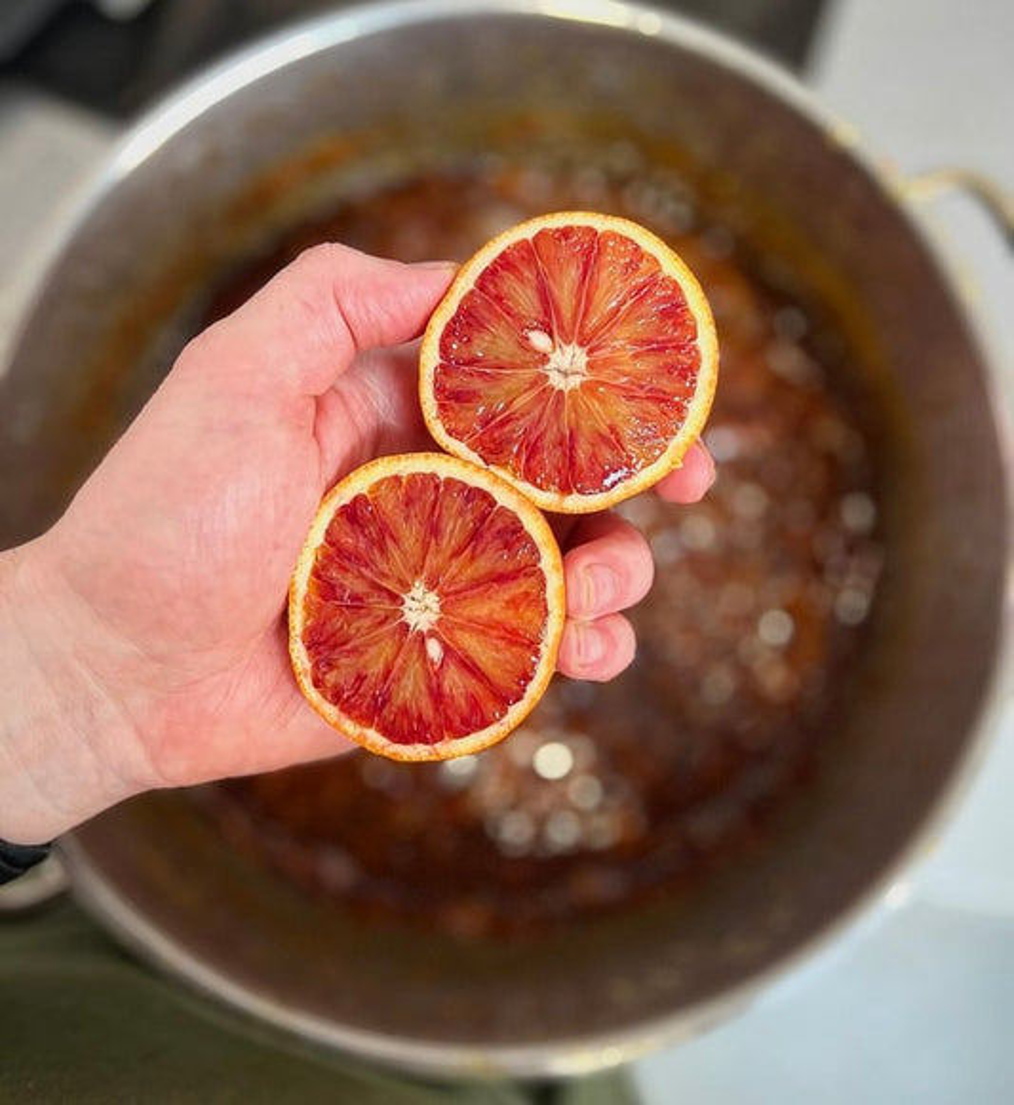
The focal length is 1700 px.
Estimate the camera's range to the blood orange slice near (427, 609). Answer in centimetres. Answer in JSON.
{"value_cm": 38.5}

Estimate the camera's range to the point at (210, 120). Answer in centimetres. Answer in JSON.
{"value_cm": 48.2}

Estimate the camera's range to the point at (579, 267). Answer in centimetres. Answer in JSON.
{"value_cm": 37.9}

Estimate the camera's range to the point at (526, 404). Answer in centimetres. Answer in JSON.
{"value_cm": 38.4}

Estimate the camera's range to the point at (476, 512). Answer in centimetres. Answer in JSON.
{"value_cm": 38.3}

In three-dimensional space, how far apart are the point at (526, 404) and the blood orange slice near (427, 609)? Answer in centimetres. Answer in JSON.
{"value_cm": 5.2}

